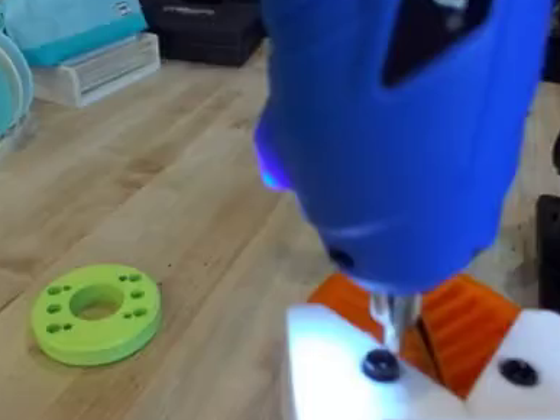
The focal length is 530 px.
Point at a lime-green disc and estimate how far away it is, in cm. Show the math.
Location: (96, 315)
Endpoints: (32, 315), (159, 315)
Size in pixels = 159 - 32 = 127 px
Real size ~ 8.8 cm
Depth = focal length * real size / size in pixels = 530 * 8.8 / 127 = 36.7 cm
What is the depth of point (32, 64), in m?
0.676
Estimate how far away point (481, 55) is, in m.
0.092
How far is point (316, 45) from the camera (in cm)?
9.6
